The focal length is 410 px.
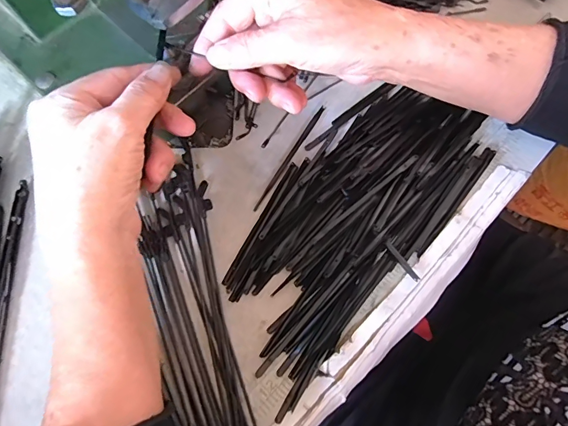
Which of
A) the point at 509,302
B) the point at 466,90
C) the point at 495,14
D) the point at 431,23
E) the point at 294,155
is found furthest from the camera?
the point at 509,302

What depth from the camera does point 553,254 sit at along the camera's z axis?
0.44 meters

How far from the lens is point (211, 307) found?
0.28m

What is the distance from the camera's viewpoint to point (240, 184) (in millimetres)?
303

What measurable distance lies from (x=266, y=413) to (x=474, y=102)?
0.24 metres

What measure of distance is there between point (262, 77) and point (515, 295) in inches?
13.71

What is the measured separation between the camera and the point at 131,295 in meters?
0.21

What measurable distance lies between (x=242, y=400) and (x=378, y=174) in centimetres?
17.3

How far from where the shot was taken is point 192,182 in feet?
1.00

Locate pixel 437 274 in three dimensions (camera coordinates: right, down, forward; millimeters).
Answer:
(104, 42, 272)

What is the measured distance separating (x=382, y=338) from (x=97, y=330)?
0.17 m

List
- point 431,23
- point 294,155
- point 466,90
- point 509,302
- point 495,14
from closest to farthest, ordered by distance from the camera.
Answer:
point 431,23
point 466,90
point 294,155
point 495,14
point 509,302

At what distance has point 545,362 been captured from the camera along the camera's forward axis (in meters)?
0.24

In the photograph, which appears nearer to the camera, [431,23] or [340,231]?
[431,23]

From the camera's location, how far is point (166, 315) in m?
0.28

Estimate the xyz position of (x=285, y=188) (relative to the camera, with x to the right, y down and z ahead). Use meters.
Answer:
(0.002, -0.017, 0.296)

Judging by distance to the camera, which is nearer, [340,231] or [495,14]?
[340,231]

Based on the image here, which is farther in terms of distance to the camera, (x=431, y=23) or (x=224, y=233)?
(x=224, y=233)

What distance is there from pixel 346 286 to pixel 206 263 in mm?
96

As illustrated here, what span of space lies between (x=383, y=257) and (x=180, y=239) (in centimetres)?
14.2

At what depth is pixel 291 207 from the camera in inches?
11.19

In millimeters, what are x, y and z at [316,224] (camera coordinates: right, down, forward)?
(22, 8, 279)

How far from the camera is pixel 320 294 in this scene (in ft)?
0.89
